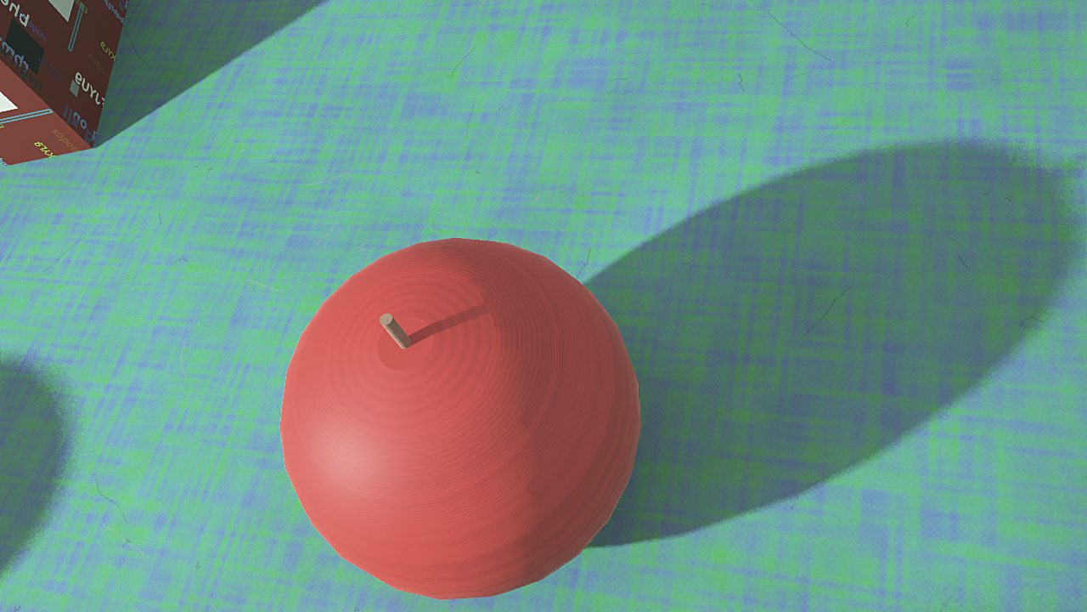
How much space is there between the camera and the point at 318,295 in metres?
0.291

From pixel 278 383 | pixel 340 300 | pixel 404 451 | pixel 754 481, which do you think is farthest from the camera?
pixel 278 383

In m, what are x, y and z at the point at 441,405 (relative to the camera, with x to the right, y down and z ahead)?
(-0.019, 0.019, 0.179)

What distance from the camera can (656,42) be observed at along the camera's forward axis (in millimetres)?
308

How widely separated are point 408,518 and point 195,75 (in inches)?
9.43

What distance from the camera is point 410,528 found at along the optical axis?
7.14 inches

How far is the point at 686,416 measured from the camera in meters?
0.244

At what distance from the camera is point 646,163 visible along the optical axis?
28.6 centimetres

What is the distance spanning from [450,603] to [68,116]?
22.8 centimetres

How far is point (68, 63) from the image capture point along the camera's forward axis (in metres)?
0.341

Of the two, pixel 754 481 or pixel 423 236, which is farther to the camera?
pixel 423 236

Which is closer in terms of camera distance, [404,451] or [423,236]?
[404,451]

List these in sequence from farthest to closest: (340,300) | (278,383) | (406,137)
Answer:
(406,137) → (278,383) → (340,300)

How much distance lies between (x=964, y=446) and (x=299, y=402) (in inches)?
6.08

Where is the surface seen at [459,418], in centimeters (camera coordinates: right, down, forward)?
(-1.6, 2.1, 17.8)

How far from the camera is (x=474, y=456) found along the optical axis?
0.178 m

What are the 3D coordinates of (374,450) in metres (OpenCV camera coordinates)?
(-0.033, 0.028, 0.181)

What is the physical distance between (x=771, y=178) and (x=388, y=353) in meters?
0.139

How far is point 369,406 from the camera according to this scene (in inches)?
7.17

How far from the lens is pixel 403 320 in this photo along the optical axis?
7.39 inches

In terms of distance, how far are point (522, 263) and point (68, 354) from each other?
182mm

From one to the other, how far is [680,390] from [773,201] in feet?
0.208
